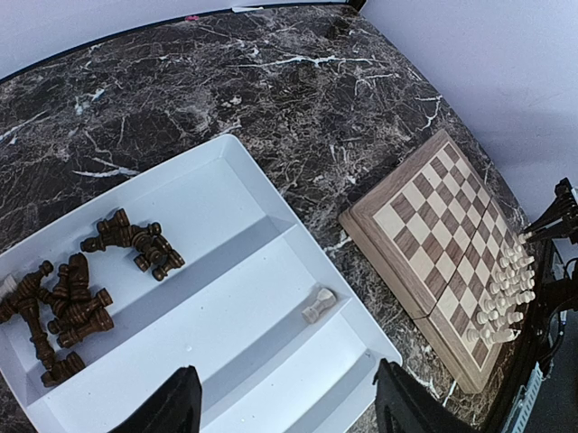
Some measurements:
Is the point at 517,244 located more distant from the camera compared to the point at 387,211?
Yes.

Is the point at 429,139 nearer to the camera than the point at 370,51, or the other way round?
The point at 429,139.

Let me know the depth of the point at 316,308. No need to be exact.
Around 26 cm.

